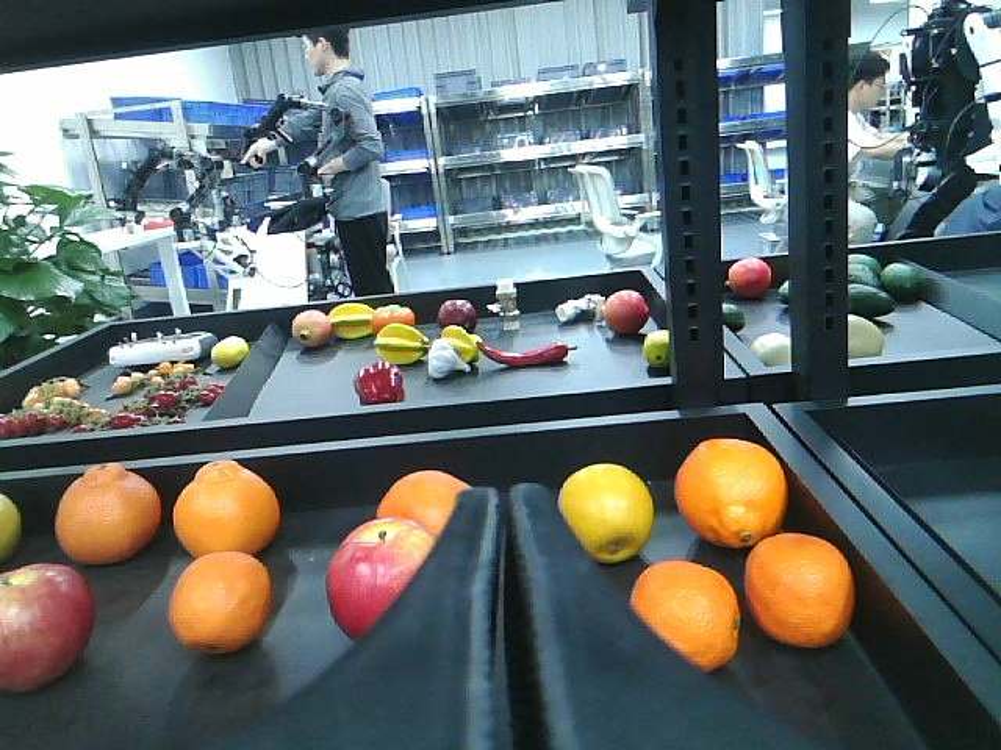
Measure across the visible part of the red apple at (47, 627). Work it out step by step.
Actual size: about 8.7 cm
Edge pixels: (47, 564), (47, 682)
Apparent size = 682 - 564 = 118 px
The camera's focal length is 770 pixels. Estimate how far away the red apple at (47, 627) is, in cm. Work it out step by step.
Depth = focal length * actual size / apparent size = 770 * 8.7 / 118 = 56.8 cm
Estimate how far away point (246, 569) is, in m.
0.609
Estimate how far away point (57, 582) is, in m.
0.603
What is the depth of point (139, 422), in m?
1.100
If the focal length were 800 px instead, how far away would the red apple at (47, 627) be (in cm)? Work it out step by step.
Depth = focal length * actual size / apparent size = 800 * 8.7 / 118 = 59.0 cm
